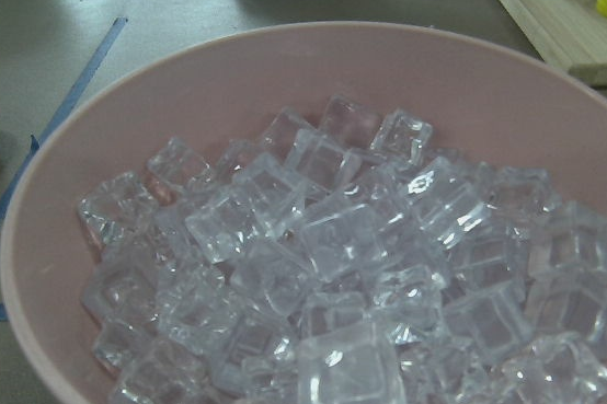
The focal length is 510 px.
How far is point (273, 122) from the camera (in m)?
0.237
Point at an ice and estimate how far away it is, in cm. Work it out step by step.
Pixel: (350, 387)
Edges: (298, 386), (398, 367)
Span in the image = sqrt((398 - 298)**2 + (386 - 367)**2) = 102 px
Physical span ~ 2.9 cm
Distance from the camera = focal length * physical span / span in the image = 510 * 2.9 / 102 = 14.5 cm
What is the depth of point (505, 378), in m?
0.143
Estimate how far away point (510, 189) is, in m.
0.201
